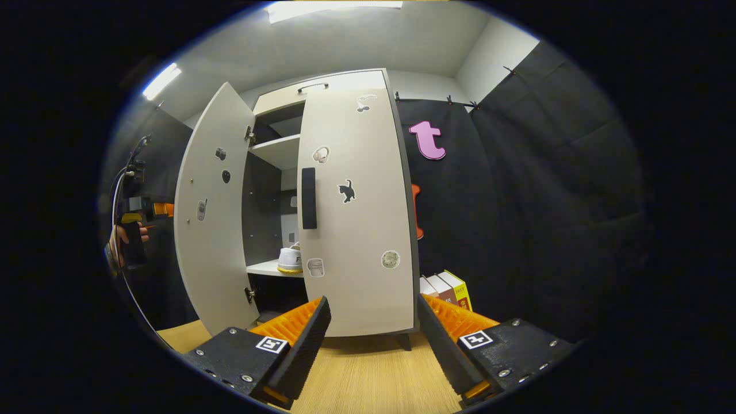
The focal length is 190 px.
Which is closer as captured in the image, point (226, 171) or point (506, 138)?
point (226, 171)

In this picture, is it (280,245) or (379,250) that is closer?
(379,250)

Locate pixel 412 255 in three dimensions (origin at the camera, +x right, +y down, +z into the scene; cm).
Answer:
(10.8, 12.2, 42.6)

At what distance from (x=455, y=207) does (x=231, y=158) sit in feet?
3.345

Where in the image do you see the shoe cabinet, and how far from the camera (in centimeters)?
(345, 201), 44.7 centimeters

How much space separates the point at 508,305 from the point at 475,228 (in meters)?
0.595

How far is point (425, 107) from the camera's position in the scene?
39.67 inches

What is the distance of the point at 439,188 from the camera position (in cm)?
92.4

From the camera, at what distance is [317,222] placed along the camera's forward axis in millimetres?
442

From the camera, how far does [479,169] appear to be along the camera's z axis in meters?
0.915

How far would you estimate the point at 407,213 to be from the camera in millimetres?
442

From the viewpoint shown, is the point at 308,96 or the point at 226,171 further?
the point at 308,96

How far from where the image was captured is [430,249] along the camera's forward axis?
2.896ft

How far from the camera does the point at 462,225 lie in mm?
882

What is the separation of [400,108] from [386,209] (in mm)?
963

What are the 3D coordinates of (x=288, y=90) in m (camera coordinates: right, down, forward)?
(-0.319, -0.546, 0.522)

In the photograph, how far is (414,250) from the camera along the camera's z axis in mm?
428

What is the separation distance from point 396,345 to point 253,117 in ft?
3.454
